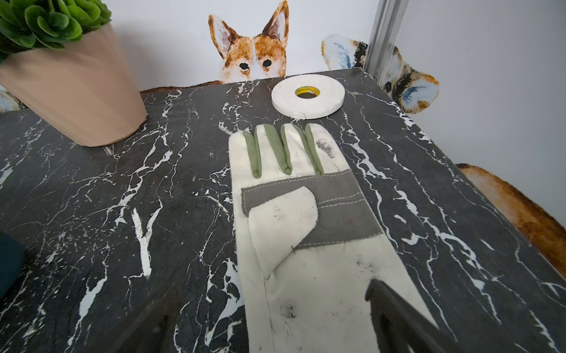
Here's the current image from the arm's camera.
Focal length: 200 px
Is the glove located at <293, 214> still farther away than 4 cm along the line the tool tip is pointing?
yes
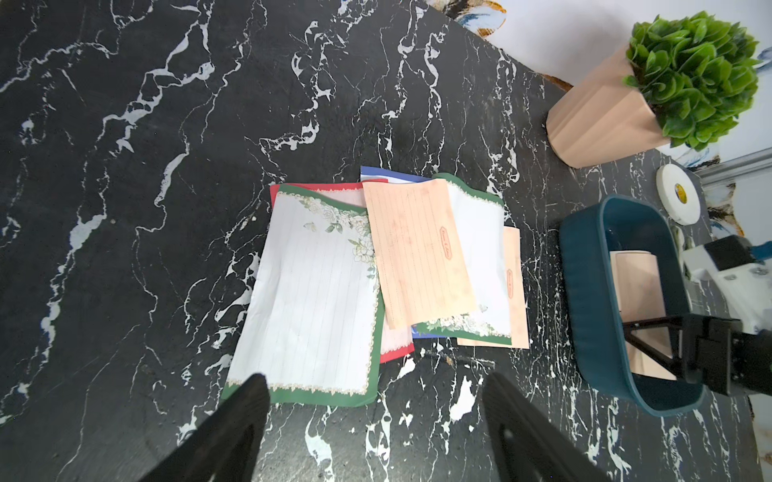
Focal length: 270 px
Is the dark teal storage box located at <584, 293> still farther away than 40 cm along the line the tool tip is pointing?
no
